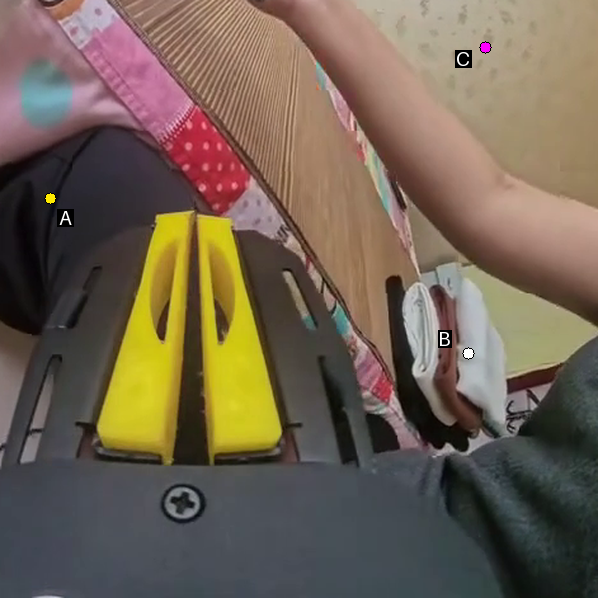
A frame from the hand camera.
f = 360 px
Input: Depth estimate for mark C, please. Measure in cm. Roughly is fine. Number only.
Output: 155
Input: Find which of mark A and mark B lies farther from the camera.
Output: mark B
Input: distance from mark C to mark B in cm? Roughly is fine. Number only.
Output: 163
